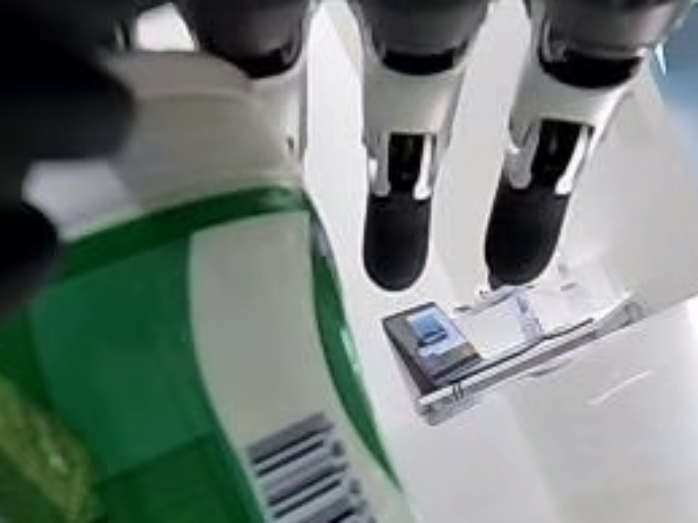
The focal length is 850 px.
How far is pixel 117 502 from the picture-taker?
3.57 inches

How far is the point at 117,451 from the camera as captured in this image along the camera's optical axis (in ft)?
0.298

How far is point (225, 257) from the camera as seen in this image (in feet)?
0.320

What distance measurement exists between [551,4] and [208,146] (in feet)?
0.143

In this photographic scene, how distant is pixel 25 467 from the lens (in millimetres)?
90

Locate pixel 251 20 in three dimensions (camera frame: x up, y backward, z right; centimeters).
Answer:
(2.9, -11.2, -1.2)

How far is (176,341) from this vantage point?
93 mm

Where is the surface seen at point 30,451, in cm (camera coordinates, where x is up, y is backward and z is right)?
(-2.1, -9.0, -3.5)

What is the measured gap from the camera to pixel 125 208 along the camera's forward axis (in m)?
0.093

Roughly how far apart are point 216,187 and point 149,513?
3.7 cm

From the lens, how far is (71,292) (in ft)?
0.297

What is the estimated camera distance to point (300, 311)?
0.103 meters

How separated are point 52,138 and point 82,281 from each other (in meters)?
0.036

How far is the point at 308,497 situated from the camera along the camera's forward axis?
96mm

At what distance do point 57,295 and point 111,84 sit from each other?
0.118ft

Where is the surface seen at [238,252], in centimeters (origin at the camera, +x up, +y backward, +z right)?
(0.1, -9.9, -1.3)
